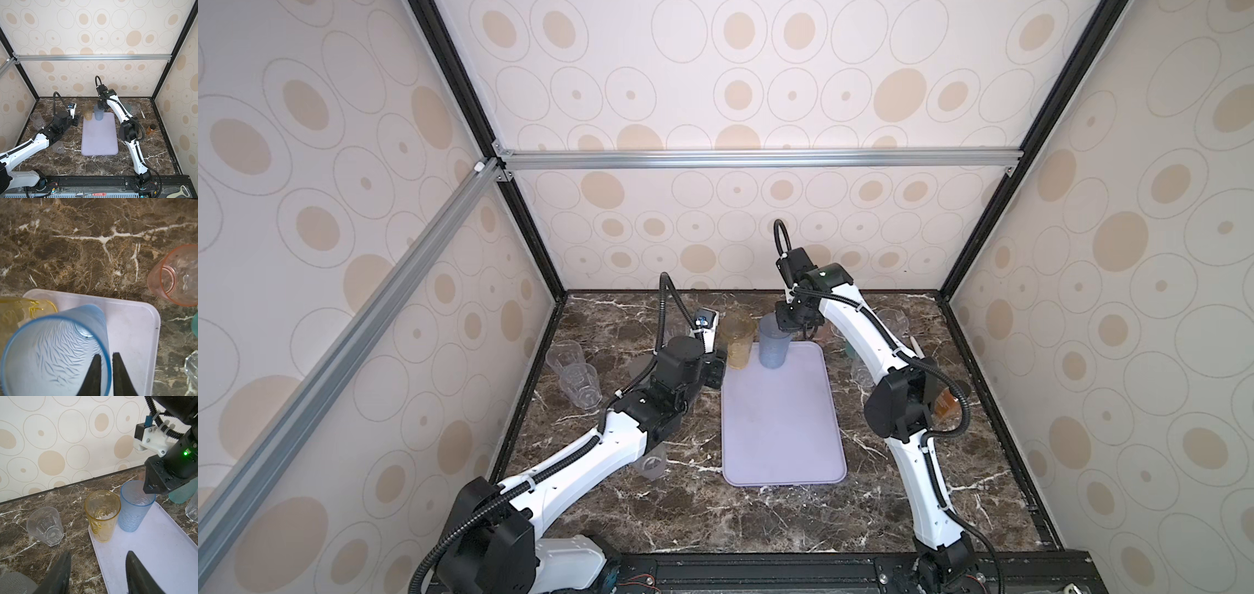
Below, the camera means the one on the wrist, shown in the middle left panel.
(1) Can you tell how far pixel (x=68, y=212) is from the camera? Use cm.
Solution: Roughly 22.0 cm.
(2) Please give distance of pixel (x=175, y=237) from pixel (x=30, y=284). Use cm.
Solution: I'd say 29.8 cm.
(3) Give me the depth of pixel (x=30, y=284). Use cm.
Solution: It's roughly 23.4 cm from the lens.
(4) Quick one: depth of pixel (x=97, y=369)? Use cm.
Solution: Pixel (x=97, y=369) sits about 7.5 cm away.
(5) What's the range from the camera to pixel (x=175, y=237)? Use cm.
Solution: About 20.4 cm from the camera.
(6) What's the camera depth reading for pixel (x=140, y=206)? Use cm.
Solution: Pixel (x=140, y=206) sits about 20.7 cm away.
(7) From where this photo was taken, how far away is pixel (x=160, y=218)? Use cm.
Solution: Estimated at 20.5 cm.
(8) What's the camera's distance to pixel (x=187, y=210)? Use cm.
Solution: 19.9 cm.
